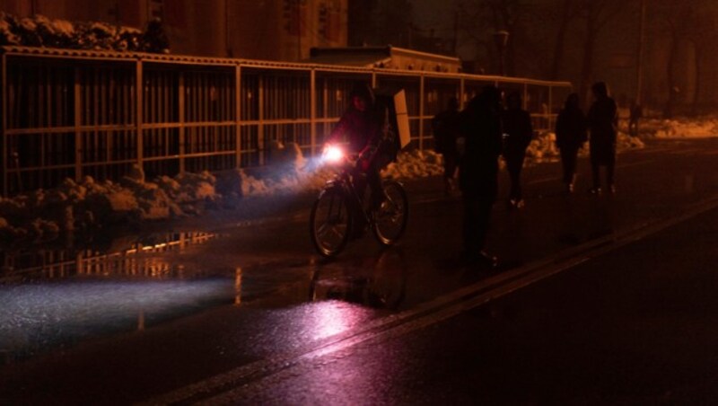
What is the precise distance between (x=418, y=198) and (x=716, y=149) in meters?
22.1

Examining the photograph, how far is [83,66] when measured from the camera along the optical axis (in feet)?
54.2

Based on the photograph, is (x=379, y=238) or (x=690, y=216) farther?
(x=690, y=216)

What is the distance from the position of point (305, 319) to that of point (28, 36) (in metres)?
10.5

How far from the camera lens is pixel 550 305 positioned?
8586 mm

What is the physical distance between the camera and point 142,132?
56.3 ft

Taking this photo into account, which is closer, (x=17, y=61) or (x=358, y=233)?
(x=358, y=233)

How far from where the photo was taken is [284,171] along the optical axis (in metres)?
19.4

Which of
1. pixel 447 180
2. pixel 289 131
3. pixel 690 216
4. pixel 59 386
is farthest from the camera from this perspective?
pixel 289 131

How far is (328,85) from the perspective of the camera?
919 inches

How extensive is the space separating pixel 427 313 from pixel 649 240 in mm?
5327

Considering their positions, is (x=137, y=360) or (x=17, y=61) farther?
(x=17, y=61)

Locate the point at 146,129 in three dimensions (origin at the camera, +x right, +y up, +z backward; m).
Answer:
(-3.76, 1.30, -17.56)

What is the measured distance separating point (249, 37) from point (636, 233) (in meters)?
30.4

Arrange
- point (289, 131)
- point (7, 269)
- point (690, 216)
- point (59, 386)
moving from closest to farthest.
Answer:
point (59, 386), point (7, 269), point (690, 216), point (289, 131)

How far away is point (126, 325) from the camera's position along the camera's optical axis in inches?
304

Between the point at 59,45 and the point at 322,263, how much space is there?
8513 millimetres

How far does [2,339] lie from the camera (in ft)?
23.7

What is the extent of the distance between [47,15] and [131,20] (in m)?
3.99

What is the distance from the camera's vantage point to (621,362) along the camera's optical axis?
670 cm

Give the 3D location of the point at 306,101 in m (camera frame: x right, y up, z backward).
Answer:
(-1.19, 2.30, -22.39)

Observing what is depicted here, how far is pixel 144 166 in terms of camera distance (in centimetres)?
1775

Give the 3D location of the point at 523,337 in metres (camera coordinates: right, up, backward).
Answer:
(1.24, -1.01, -7.45)
